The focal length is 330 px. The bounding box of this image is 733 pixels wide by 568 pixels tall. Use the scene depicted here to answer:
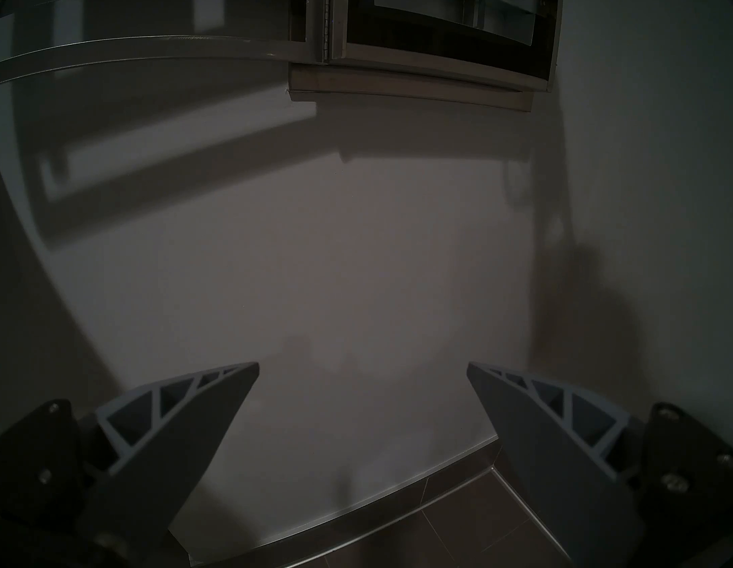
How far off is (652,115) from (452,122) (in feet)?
1.317

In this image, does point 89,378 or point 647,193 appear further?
point 647,193

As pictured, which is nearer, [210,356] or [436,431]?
[210,356]

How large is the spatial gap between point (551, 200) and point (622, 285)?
8.82 inches

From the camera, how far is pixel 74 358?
0.313m

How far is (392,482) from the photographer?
76.3 cm

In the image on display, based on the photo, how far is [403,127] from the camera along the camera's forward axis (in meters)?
0.368

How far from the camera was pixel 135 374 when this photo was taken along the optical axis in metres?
0.355

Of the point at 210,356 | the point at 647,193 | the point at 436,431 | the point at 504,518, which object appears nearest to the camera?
the point at 210,356

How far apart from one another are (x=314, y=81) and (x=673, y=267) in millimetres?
631

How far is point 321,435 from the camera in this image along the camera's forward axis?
556 millimetres

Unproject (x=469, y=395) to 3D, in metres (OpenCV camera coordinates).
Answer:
(0.233, 0.251, 0.726)

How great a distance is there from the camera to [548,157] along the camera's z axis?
500 millimetres

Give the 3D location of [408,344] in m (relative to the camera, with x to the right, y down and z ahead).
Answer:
(0.071, 0.102, 0.547)

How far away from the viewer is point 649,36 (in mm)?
421

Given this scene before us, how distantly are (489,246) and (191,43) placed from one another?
476 millimetres

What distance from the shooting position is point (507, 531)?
829 mm

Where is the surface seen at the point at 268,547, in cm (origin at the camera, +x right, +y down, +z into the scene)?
(-21.7, 59.4, 65.7)

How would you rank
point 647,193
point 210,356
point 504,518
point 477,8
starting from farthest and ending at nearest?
point 504,518, point 647,193, point 210,356, point 477,8

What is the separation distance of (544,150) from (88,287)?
63.5 cm

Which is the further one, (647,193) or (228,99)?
(647,193)

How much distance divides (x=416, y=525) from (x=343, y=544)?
208mm

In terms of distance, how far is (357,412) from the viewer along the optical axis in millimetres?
571
